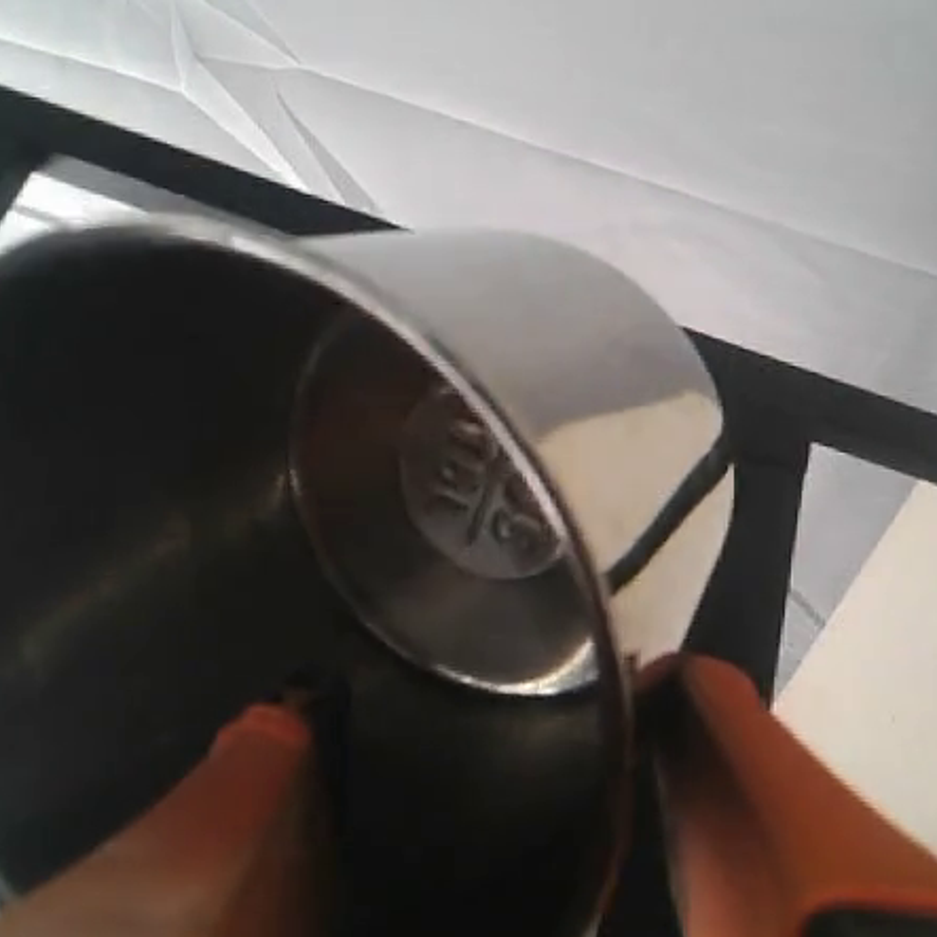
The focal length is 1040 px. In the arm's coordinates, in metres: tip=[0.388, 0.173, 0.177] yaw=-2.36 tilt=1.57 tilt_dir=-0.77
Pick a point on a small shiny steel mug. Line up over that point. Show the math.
Small shiny steel mug: at (248, 574)
Where the gripper would land: right of the image
Gap right in the image ≈ -0.013 m
Gap up in the image ≈ 0.042 m
Image right, in the arm's axes = (cos(yaw), sin(yaw)) = (cos(-2.36), sin(-2.36)) = (-0.710, -0.704)
Image up, in the arm's axes = (-sin(yaw), cos(yaw)) = (0.704, -0.710)
Move = gap right · image right + gap up · image up = -0.013 · (-0.710, -0.704) + 0.042 · (0.704, -0.710) = (0.039, -0.021) m
Goal = tip + move = (0.388, 0.173) + (0.039, -0.021) = (0.427, 0.152) m
Length of the move = √(0.039² + (-0.021)²) = 0.044 m
Already lined up (within 0.02 m)? 0.044 ≥ 0.02, so no
